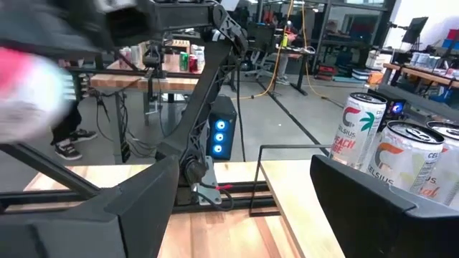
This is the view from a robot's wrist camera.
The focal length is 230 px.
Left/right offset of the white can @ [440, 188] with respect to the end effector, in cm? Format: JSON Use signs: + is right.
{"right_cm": 24.0}
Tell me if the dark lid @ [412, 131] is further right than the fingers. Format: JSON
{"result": true}
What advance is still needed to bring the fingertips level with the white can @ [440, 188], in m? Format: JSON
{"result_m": 0.134}
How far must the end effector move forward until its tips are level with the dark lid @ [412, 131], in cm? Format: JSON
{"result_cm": 14.7}
